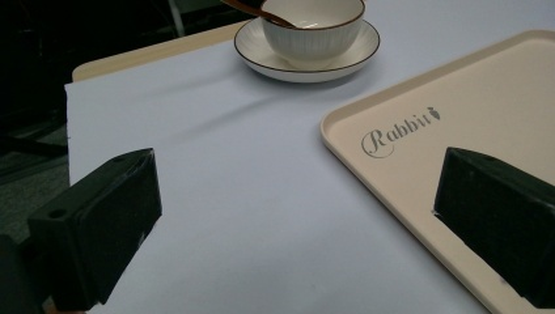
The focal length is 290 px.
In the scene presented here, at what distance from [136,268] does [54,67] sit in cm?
171.4

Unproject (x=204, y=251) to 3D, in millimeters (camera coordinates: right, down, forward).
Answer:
(-51, 66, 199)

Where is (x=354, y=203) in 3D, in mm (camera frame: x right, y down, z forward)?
(60, 36, 223)

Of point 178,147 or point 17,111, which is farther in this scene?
point 17,111

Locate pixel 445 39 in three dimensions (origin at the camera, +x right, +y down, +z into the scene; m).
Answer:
(0.239, -0.167, 0.401)

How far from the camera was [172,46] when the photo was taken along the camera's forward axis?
470 mm

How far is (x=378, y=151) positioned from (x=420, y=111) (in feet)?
0.255

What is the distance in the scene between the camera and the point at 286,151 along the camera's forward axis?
26.4cm

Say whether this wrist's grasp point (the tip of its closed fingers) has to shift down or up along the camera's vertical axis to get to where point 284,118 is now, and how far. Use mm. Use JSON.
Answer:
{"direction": "up", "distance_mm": 42}

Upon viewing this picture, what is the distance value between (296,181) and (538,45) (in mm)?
400

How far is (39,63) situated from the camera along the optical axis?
118.0 centimetres

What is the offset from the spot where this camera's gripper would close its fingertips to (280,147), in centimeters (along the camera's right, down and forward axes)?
(-0.7, -1.1, 15.6)

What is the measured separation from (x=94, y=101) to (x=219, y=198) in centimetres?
21.4

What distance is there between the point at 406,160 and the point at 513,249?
7.38 inches

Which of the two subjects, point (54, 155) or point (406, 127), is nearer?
point (406, 127)

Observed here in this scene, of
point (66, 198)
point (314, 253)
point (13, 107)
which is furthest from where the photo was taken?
point (13, 107)

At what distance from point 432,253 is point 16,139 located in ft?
4.597

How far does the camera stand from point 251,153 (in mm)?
262

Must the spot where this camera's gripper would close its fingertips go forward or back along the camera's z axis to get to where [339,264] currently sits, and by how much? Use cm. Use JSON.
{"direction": "forward", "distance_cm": 7.9}

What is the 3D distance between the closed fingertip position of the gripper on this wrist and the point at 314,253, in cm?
10.8

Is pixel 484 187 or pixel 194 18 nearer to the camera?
pixel 484 187

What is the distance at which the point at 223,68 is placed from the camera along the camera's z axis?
1.213 feet

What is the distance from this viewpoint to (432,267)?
0.187 m

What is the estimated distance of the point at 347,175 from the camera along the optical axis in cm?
24.2

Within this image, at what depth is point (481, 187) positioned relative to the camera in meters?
0.077

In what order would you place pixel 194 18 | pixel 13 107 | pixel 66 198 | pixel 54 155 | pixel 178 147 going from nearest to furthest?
pixel 66 198 → pixel 178 147 → pixel 54 155 → pixel 13 107 → pixel 194 18

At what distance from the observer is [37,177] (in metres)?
1.097
